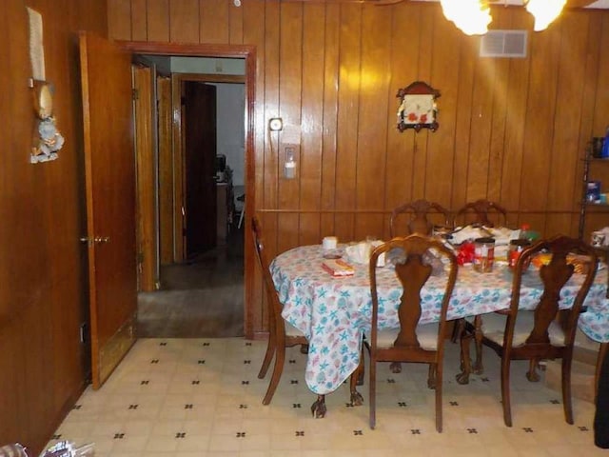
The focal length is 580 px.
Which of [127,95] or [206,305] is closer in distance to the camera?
[127,95]

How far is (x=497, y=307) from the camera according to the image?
9.70 feet

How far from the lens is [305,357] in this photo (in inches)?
154

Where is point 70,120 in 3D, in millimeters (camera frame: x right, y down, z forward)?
(-1253, -579, 3109)

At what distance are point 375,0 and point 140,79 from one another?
2270 mm

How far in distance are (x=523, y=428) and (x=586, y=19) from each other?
2.88 m

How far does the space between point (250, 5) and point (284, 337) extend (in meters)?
2.24

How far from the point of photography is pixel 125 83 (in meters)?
3.74

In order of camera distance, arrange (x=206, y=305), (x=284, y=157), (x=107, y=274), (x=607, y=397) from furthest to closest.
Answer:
(x=206, y=305), (x=284, y=157), (x=107, y=274), (x=607, y=397)

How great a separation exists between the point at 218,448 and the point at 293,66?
251 centimetres

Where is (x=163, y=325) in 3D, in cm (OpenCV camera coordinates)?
(-110, 75, 450)

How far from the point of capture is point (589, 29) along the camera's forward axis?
412 centimetres

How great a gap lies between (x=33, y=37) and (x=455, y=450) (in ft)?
8.94

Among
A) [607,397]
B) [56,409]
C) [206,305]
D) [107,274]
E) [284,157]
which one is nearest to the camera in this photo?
[607,397]

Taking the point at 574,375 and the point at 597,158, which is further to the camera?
the point at 597,158

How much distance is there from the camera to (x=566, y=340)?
3037 mm

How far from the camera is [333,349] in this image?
2969 mm

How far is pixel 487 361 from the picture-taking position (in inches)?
152

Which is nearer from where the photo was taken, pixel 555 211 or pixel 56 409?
pixel 56 409

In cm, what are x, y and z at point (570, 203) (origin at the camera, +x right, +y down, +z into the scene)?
(199, -19, 434)

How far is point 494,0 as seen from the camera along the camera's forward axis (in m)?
3.66

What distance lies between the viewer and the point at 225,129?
9.13m

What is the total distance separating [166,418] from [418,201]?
217cm
